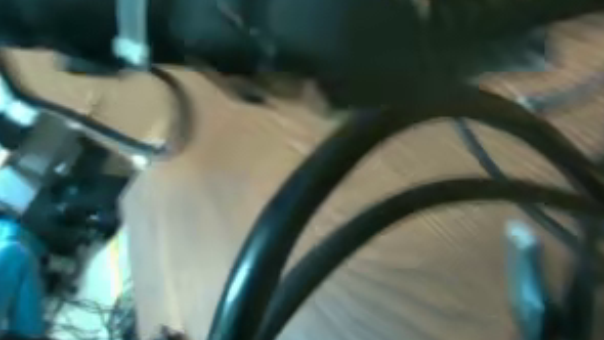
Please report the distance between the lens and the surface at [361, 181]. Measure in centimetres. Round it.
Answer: It's 49 cm away.
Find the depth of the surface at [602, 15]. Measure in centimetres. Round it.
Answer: Depth: 14 cm.
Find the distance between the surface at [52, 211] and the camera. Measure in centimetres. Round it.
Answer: It's roughly 314 cm from the lens.
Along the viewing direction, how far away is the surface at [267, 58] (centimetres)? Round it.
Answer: 14 cm from the camera.
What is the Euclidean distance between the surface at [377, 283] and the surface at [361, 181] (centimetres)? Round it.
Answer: Roughly 10 cm.
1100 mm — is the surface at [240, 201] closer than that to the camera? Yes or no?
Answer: Yes
